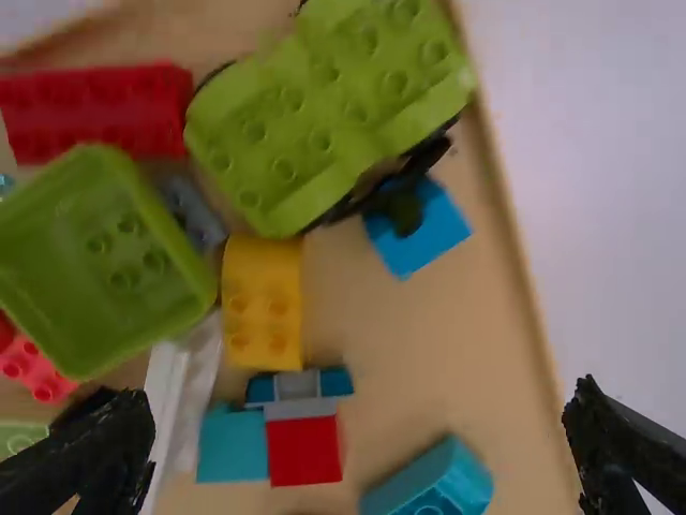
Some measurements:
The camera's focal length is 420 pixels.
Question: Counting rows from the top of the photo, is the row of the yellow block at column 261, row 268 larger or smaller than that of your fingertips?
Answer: smaller

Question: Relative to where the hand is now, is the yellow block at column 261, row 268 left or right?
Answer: left

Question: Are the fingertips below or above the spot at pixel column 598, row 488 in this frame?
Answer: above

